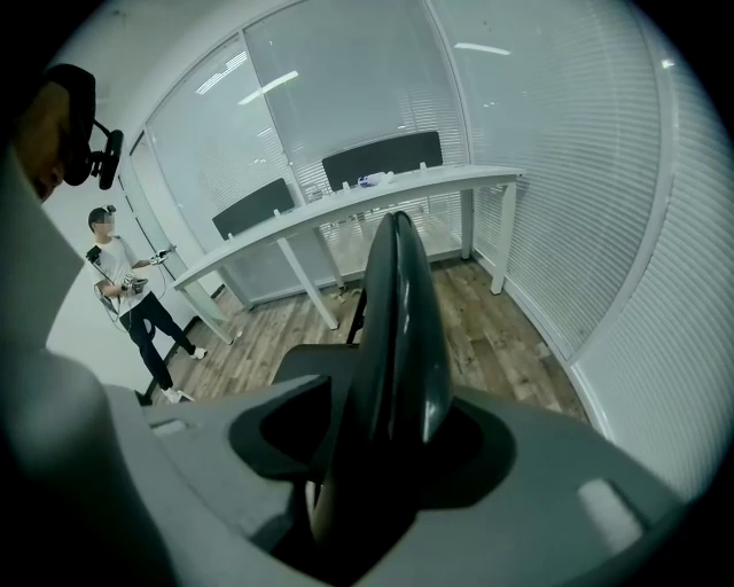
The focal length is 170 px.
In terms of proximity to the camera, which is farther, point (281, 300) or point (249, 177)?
point (281, 300)

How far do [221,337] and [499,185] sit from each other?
2.27 metres

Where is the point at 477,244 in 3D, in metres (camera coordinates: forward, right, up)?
(1.297, 0.929, 0.430)

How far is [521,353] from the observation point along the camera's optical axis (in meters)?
0.68

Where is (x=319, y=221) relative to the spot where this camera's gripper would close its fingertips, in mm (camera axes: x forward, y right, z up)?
(596, -207, 373)

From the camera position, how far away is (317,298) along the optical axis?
1002 mm

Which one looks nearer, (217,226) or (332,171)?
(332,171)

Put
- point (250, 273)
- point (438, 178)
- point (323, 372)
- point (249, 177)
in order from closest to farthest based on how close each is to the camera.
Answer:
1. point (323, 372)
2. point (438, 178)
3. point (249, 177)
4. point (250, 273)

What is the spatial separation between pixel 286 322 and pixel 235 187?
119.8 cm

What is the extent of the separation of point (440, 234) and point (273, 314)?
1.70 m

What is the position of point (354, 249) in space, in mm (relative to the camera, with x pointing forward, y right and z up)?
(1446, -117, 393)

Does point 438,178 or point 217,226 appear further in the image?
point 217,226

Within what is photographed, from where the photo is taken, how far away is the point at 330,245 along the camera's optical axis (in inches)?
55.46

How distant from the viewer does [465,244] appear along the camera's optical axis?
4.395ft

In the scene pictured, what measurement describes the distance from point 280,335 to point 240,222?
1.00m

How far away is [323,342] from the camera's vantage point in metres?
1.12

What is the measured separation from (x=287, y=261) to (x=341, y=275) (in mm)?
517

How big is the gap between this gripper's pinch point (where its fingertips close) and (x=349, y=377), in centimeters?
41.0

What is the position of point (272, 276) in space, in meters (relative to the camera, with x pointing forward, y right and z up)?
(1.579, -0.956, 0.182)

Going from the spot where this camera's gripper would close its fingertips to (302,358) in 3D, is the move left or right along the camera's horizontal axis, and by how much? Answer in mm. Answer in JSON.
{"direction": "left", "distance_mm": 224}

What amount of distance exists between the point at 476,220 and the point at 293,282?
1741mm

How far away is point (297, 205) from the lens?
3.833 ft

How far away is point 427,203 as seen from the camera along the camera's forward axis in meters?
1.19

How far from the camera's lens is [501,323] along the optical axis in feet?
2.75

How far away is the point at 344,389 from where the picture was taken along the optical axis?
1.453ft

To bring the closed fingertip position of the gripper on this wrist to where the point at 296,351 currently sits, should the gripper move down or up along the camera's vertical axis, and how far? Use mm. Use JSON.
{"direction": "down", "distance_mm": 152}

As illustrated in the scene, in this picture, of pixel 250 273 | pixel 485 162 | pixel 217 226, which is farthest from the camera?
pixel 250 273
